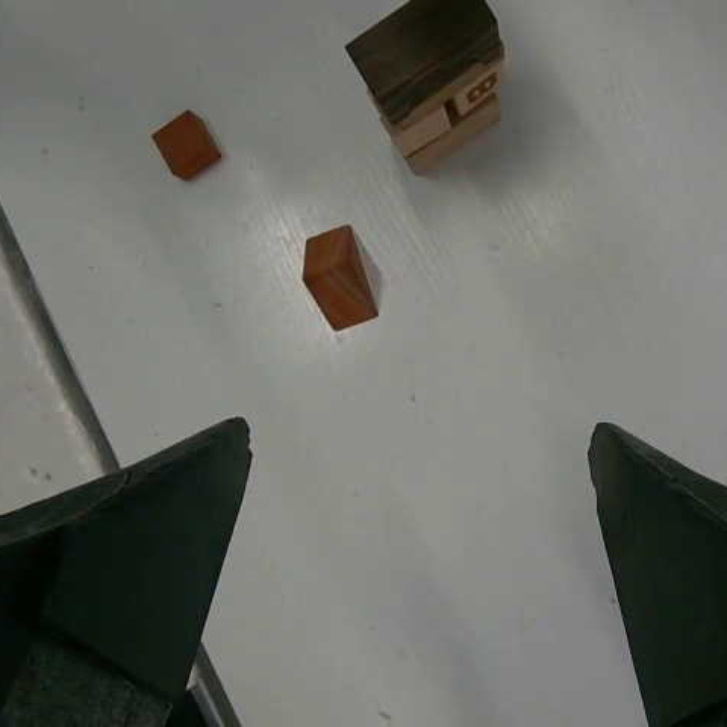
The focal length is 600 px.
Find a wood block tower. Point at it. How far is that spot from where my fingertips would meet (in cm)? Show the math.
Where the fingertips would meet: at (417, 434), depth ≈ 14.9 cm
Wood block tower: at (429, 61), depth ≈ 24.7 cm
Ahead = object depth - fingertip depth = 24.7 - 14.9 = 9.8 cm
Right of the fingertips ≈ 0.1 cm
Down from the fingertips ≈ -14.3 cm
Straight-line distance = √(ahead² + right² + down²) = √(9.8² + 0.1² + (-14.3)²) = 17.3 cm
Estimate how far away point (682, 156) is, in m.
0.33
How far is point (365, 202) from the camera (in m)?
0.36
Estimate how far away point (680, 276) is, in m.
0.33
